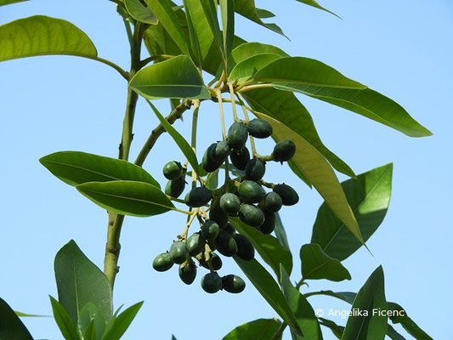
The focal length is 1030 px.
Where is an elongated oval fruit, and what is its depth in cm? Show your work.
Position in the image: (251, 192)
Edges: (239, 189), (263, 195)
Apparent span = sqrt((263 - 239)^2 + (195 - 189)^2) = 25 px
Physical span ≈ 1.7 cm
Depth = focal length * physical span / apparent span = 1030 * 1.7 / 25 = 70.0 cm
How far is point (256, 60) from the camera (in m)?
0.750
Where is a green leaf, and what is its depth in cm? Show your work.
Position in the image: (365, 106)
Edges: (279, 84), (432, 133)
Apparent span = sqrt((432 - 279)^2 + (133 - 84)^2) = 161 px
Physical span ≈ 11.7 cm
Depth = focal length * physical span / apparent span = 1030 * 11.7 / 161 = 74.9 cm
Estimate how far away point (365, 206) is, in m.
0.883
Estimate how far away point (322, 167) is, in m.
0.738
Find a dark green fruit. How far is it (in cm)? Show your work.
Position in the image: (209, 160)
Edges: (210, 172), (212, 144)
Apparent span = sqrt((212 - 210)^2 + (172 - 144)^2) = 28 px
Physical span ≈ 1.9 cm
Depth = focal length * physical span / apparent span = 1030 * 1.9 / 28 = 69.9 cm
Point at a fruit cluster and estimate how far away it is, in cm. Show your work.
Position in the image: (226, 206)
Edges: (189, 284), (267, 122)
Apparent span = sqrt((267 - 189)^2 + (284 - 122)^2) = 180 px
Physical span ≈ 11.9 cm
Depth = focal length * physical span / apparent span = 1030 * 11.9 / 180 = 68.1 cm
